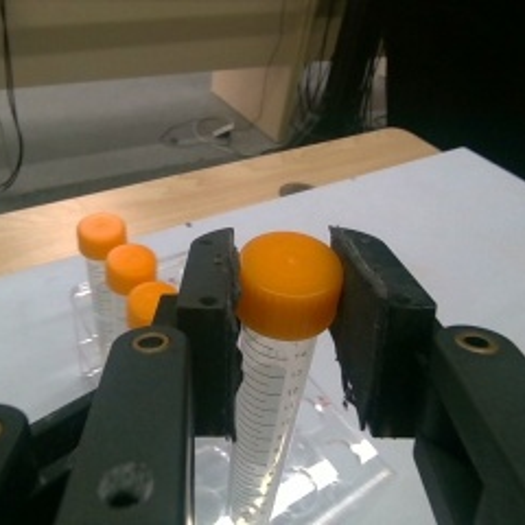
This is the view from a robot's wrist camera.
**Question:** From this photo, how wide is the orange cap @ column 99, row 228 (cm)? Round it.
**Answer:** 2 centimetres

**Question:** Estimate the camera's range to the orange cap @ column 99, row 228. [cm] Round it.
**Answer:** 20 centimetres

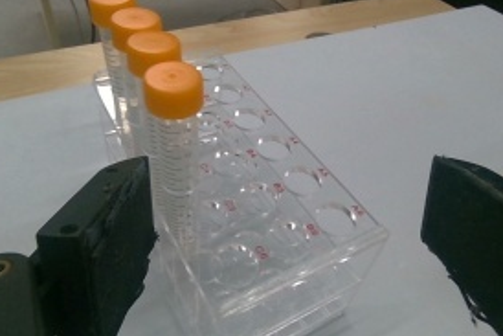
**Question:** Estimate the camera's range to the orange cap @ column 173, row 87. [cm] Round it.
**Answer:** 13 centimetres

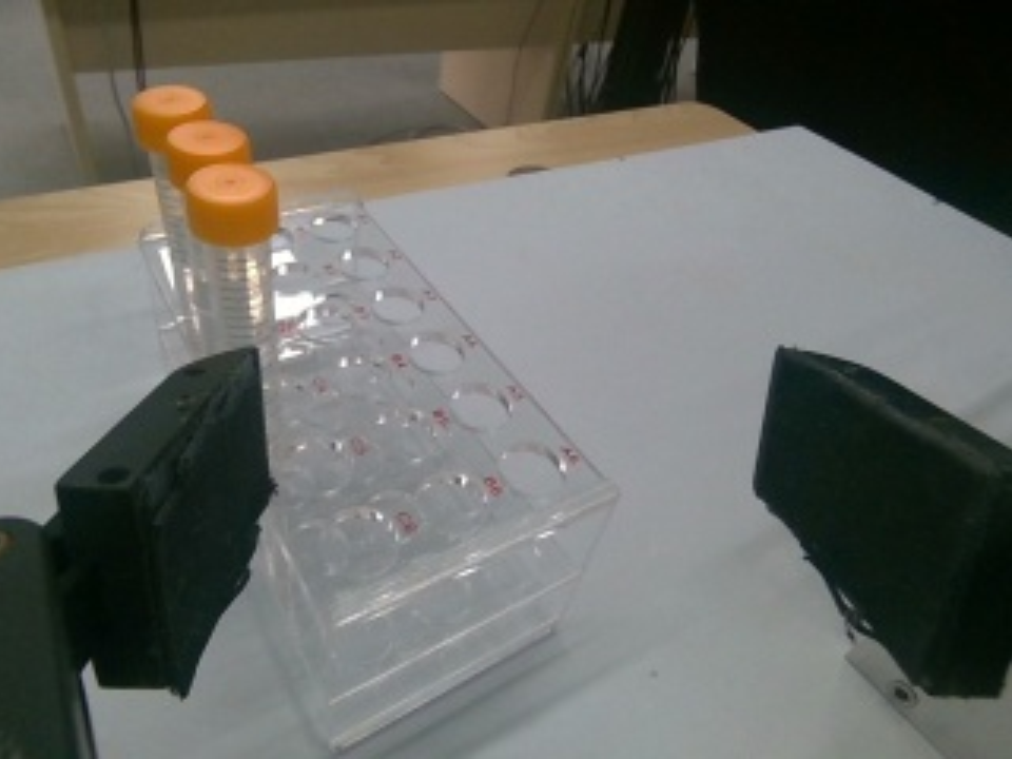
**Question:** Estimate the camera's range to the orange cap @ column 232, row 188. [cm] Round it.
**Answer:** 16 centimetres

